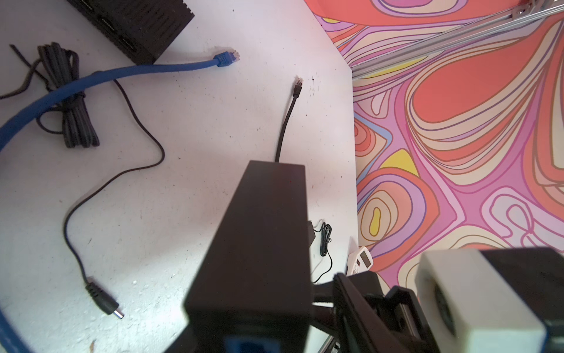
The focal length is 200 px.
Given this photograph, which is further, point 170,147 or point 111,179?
point 170,147

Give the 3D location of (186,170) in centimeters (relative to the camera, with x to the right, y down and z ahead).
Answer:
(-10.1, -0.2, 20.5)

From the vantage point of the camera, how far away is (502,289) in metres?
0.067

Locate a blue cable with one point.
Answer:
[91, 79]

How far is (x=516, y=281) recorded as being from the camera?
0.067 meters

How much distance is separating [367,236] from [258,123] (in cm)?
60.4

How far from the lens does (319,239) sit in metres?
0.439

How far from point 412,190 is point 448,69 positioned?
359 millimetres

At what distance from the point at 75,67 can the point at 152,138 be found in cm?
6.3

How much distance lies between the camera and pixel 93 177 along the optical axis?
5.80 inches

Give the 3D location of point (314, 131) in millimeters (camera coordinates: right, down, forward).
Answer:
(68, -88, 444)

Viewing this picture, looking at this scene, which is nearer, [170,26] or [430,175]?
[170,26]

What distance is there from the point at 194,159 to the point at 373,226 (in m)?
0.667

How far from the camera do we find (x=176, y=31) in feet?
0.576

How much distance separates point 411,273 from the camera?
24.61 inches

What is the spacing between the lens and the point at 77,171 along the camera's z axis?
14.1 centimetres

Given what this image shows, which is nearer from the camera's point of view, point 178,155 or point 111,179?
point 111,179

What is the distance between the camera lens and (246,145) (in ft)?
0.904

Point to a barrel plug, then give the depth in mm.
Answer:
[105,304], 145 mm
